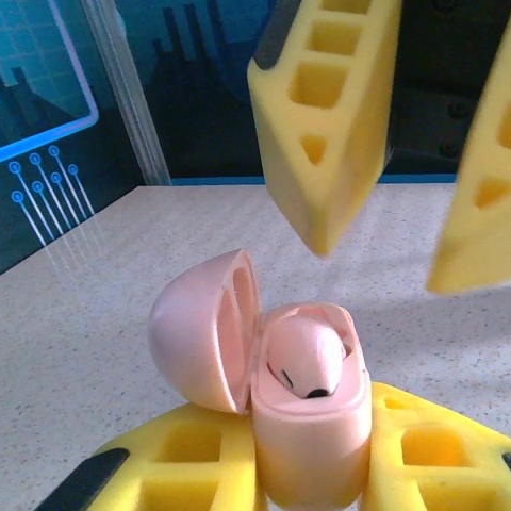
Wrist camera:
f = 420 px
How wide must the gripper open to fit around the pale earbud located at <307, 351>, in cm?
1.3 centimetres
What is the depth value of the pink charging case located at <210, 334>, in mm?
60 millimetres
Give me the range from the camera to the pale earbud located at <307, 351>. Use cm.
6.8 centimetres
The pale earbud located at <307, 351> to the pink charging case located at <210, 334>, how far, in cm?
1.7 centimetres
